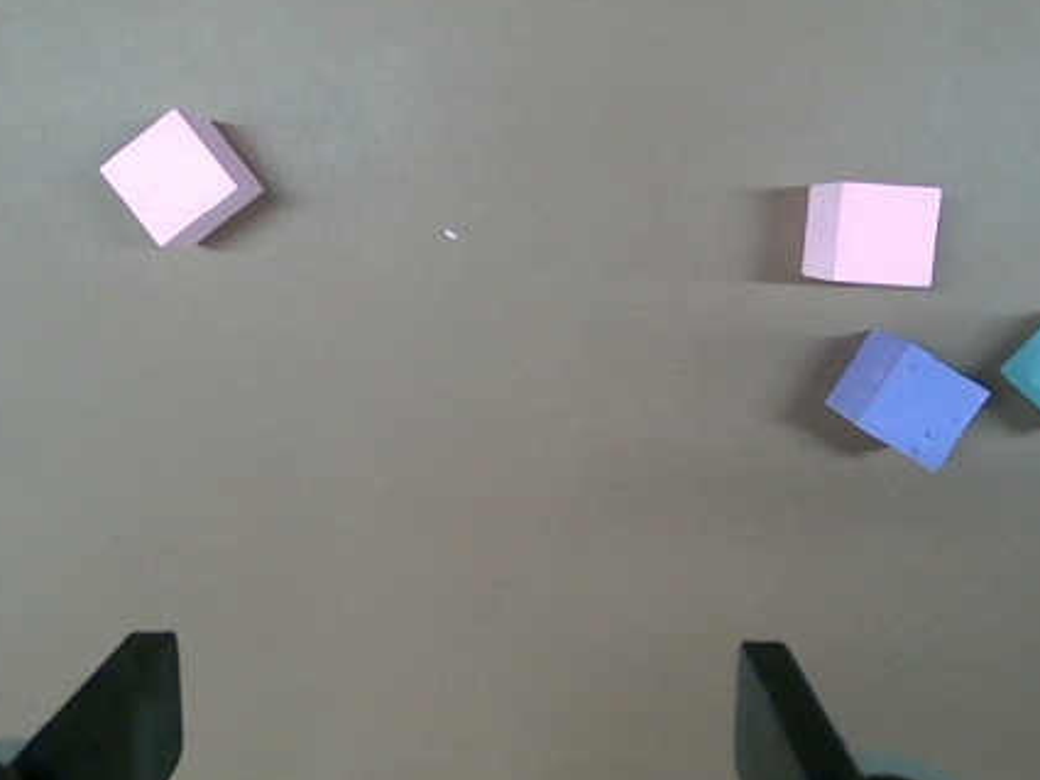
[request] Should the purple block near (894,392) go left or right if it is to be horizontally centred in this photo?
[reply] left
[request] Check this for me: is the pink block near (177,174) narrower than 17 cm? Answer yes or no.
[reply] yes
[request] If the robot picked up the purple block near (894,392), would it need to carry it left or right to reach the pink block near (177,174)?
[reply] left
